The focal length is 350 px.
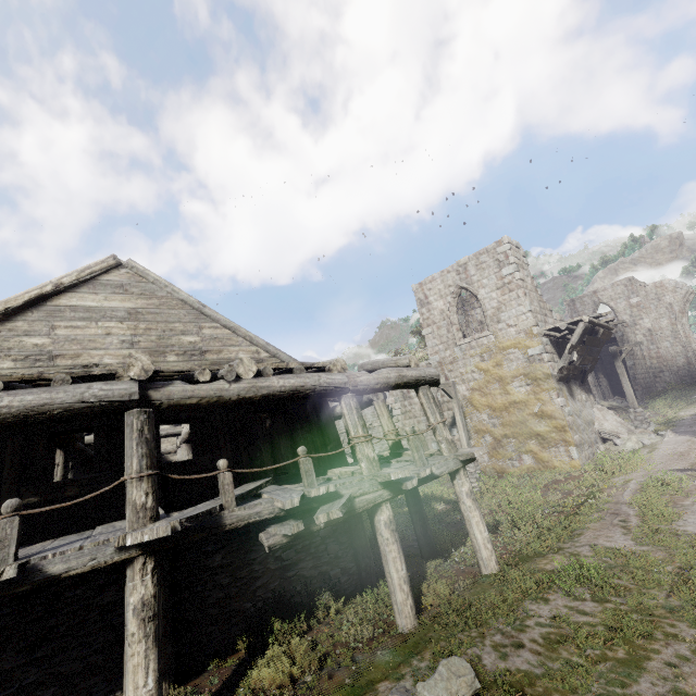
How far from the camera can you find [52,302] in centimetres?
777

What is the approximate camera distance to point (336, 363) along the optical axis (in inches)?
326

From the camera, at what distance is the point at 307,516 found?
6277 millimetres

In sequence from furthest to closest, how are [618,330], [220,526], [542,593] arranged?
[618,330], [542,593], [220,526]

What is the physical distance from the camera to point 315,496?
254 inches

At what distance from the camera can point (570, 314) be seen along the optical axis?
36719 millimetres

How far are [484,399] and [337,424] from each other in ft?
49.8

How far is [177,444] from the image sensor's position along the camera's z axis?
18047 millimetres

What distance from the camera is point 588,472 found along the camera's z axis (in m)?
13.6

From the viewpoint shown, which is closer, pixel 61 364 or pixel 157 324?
pixel 61 364

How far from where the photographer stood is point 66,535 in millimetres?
6094

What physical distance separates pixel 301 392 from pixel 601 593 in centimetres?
643

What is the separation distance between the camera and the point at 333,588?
26.3 ft

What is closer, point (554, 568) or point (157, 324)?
point (554, 568)

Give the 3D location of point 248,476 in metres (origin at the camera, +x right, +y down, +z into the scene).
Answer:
(-2.36, 3.06, 8.27)

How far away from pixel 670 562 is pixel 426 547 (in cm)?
530

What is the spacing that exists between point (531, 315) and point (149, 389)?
16212mm

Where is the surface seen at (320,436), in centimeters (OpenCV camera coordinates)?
(-76, 242, 952)

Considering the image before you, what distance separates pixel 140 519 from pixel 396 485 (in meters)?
4.48

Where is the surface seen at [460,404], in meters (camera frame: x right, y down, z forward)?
(5.63, 2.80, 17.42)

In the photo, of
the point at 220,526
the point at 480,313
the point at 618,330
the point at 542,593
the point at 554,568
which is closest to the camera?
the point at 220,526

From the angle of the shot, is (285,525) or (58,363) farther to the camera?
(58,363)

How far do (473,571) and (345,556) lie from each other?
315 cm
